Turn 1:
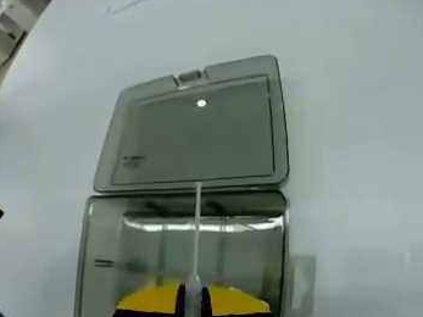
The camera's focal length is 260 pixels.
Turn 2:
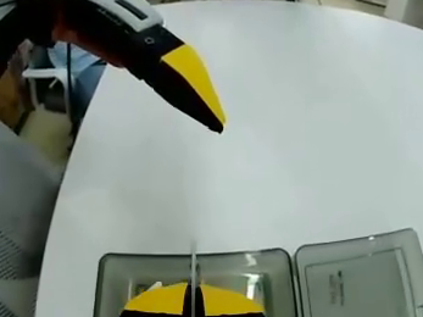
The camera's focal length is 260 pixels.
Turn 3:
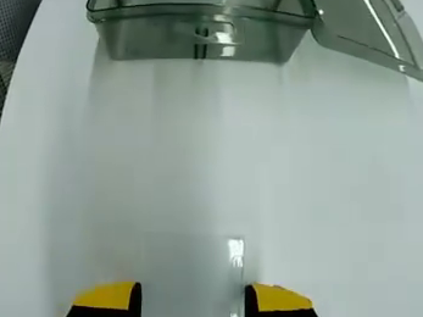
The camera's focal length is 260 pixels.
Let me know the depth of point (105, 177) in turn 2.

23.3 cm

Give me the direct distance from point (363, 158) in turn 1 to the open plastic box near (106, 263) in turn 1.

23.4 cm

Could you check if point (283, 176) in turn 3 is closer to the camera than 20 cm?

Yes

